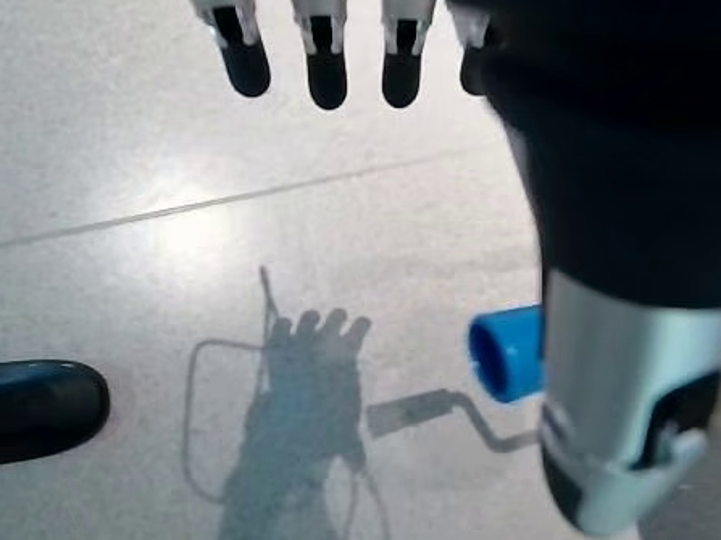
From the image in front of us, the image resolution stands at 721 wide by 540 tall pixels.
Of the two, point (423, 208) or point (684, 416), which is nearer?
point (684, 416)

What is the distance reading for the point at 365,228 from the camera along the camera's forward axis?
1.524ft

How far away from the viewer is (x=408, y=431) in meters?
0.429

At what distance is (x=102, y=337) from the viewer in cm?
40.5

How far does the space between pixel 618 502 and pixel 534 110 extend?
0.206 feet

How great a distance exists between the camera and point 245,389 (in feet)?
1.357

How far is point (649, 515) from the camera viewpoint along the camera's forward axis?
1.483ft

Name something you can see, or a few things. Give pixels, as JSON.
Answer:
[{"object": "blue grip", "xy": [508, 357]}]

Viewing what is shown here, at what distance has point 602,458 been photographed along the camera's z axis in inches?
2.96

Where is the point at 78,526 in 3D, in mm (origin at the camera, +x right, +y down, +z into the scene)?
(-203, 185, 373)

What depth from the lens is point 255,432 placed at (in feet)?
1.337

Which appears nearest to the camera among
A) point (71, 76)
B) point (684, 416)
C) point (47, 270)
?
point (684, 416)

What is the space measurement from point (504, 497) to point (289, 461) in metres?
0.189

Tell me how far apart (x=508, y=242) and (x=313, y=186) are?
0.648ft

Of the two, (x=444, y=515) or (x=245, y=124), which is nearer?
(x=444, y=515)

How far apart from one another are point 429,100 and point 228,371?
0.323 meters

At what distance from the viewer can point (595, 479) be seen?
7.8 centimetres

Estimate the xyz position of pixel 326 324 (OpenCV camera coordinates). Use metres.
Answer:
(-0.029, 0.048, 0.438)
